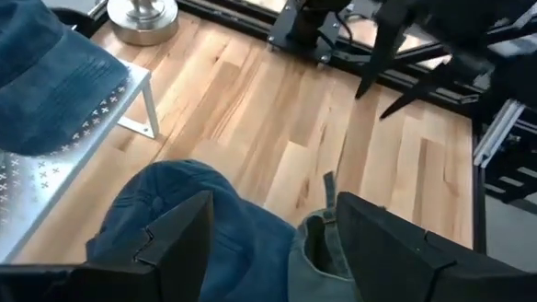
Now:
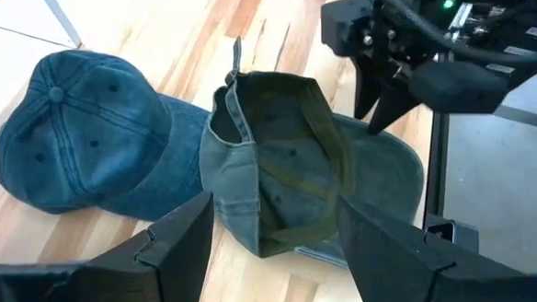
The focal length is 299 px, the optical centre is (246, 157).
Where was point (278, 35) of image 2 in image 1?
[337, 144]
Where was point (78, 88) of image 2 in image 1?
[176, 197]
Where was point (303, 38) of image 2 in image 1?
[359, 147]
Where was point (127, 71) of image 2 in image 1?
[225, 187]
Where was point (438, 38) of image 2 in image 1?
moved
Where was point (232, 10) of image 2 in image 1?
[295, 115]
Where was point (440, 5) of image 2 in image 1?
moved
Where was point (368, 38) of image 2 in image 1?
moved
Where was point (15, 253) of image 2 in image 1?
out of view
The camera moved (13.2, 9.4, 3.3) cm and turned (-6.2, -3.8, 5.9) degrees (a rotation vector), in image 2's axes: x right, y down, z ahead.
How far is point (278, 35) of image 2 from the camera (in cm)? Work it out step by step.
Same point in image 1: (337, 144)
Lens distortion: small
With the camera's turn undone = (337, 144) rotated by (6.2, 3.8, -5.9) degrees = (357, 100)
Shift in x = 357 - 278 = 79 px
Pixels from centre = 357 - 246 = 111 px
Depth = (focal length * move right - pixels from centre * move ahead) / shift = (299 * 13.2 - 111 * 3.3) / 79 = (3946.8 - 366.3) / 79 = 3580.5 / 79 = 45.3 cm
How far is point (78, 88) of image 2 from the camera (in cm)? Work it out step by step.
Same point in image 1: (176, 197)
Lens distortion: small
With the camera's turn undone = (176, 197) rotated by (6.2, 3.8, -5.9) degrees = (200, 170)
Shift in x = 200 - 78 = 122 px
Pixels from centre = 200 - 246 = -46 px
Depth = (focal length * move right - pixels from centre * move ahead) / shift = (299 * 13.2 - (-46) * 3.3) / 122 = (3946.8 - (-151.8)) / 122 = 4098.6 / 122 = 33.6 cm
